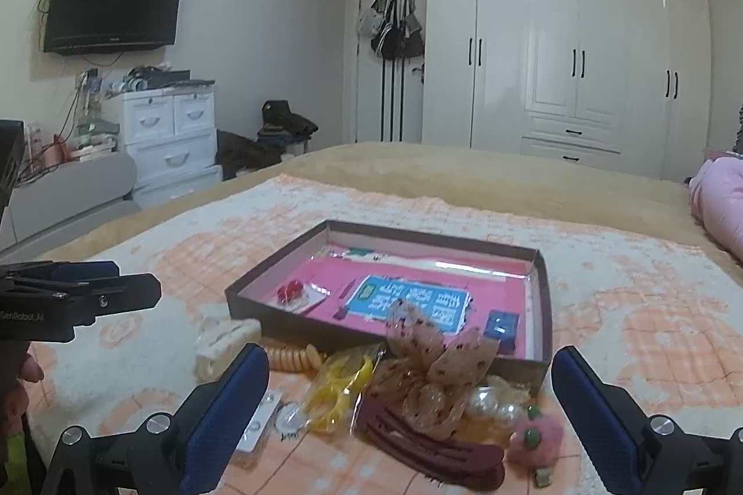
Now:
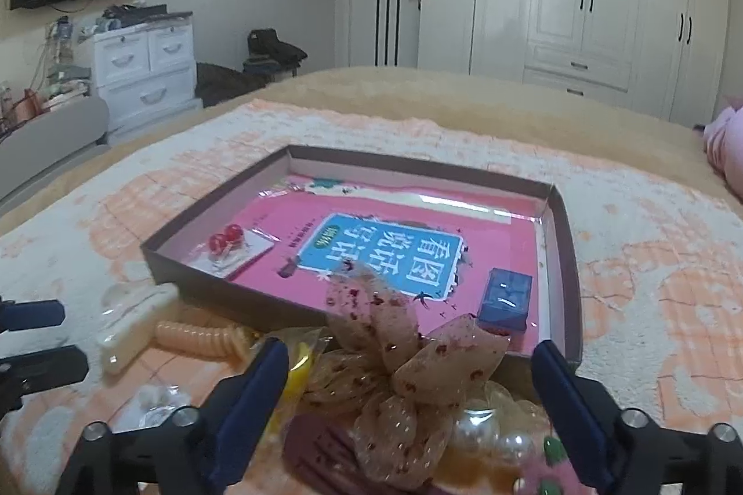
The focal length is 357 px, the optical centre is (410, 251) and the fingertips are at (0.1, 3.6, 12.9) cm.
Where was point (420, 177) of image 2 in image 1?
[434, 247]
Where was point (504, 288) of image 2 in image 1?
[499, 322]
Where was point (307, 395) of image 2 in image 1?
[370, 388]
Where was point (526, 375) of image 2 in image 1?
[514, 372]
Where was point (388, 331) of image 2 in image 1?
[425, 342]
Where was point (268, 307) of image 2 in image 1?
[334, 335]
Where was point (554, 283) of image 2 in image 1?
[537, 321]
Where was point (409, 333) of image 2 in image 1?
[438, 343]
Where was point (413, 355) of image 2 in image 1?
[442, 354]
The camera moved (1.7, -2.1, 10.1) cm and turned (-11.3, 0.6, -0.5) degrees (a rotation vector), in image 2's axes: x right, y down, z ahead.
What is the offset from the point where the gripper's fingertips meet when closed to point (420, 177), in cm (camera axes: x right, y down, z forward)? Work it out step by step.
In image 1: (434, 247)
Lens distortion: too large to triangulate
Depth ≈ 36.8 cm
Right of the camera = (x - centre x) · depth / focal length = (420 - 410) · 36.8 / 357 = 1.0 cm
Down from the camera = (y - centre y) · depth / focal length = (177 - 251) · 36.8 / 357 = -7.6 cm
Offset = (right, down, depth) - fingertips = (1.0, -7.6, 36.8) - (0.1, 3.6, 12.9) = (0.9, -11.2, 23.9) cm
Would closing now pinch that exact spot? no
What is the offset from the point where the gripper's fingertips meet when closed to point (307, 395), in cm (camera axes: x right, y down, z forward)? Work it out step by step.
In image 1: (370, 388)
Lens distortion: large, but it has little effect on this depth
Without the rotation = (370, 388) rotated by (11.3, -0.6, 0.5) degrees = (368, 312)
Parallax in y = 312 - 395 = -83 px
Pixels from centre = 312 - 251 = 61 px
Depth = (focal length · move down - pixels from centre · move ahead) / parallax = (357 · (-2.1) - 61 · 10.1) / (-83) = (-749.7 - 616.1) / (-83) = -1365.8 / (-83) = 16.5 cm
Right of the camera ≈ -5.2 cm
Down from the camera ≈ 7.3 cm
Offset = (right, down, depth) - fingertips = (-5.2, 7.3, 16.5) - (0.1, 3.6, 12.9) = (-5.3, 3.7, 3.6) cm
Would closing now pinch that exact spot? no
